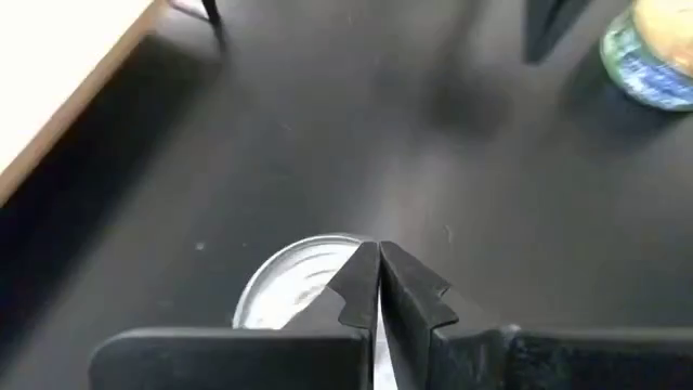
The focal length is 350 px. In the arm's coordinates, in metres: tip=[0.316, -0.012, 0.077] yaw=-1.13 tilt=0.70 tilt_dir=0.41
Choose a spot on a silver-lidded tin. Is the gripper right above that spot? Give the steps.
Silver-lidded tin: at (288, 287)
Where the gripper would land: (364, 288)
Offset right in the image ≈ -0.040 m
Offset up in the image ≈ 0.000 m
Image right, in the arm's axes = (cos(yaw), sin(yaw)) = (cos(-1.13), sin(-1.13)) = (0.427, -0.904)
Image up, in the arm's axes = (-sin(yaw), cos(yaw)) = (0.904, 0.427)
Move = offset right × image right + offset up × image up = -0.040 × (0.427, -0.904) + 0.000 × (0.904, 0.427) = (-0.017, 0.036) m
Target = tip + move = (0.316, -0.012) + (-0.017, 0.036) = (0.299, 0.024) m
Length of the move = √((-0.017)² + 0.036²) = 0.040 m
Lined up (within 0.02 m)? 0.040 ≥ 0.02, so no
